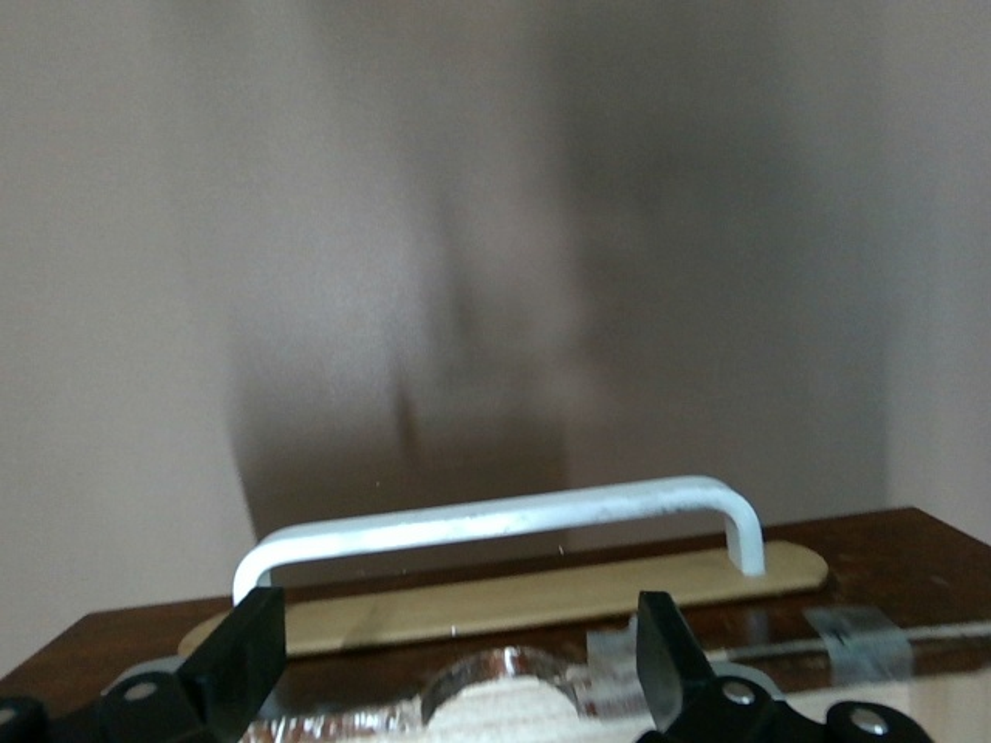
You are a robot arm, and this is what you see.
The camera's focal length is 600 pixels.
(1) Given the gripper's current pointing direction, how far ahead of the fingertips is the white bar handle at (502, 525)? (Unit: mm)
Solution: 22
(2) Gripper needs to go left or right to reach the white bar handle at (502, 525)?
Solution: right
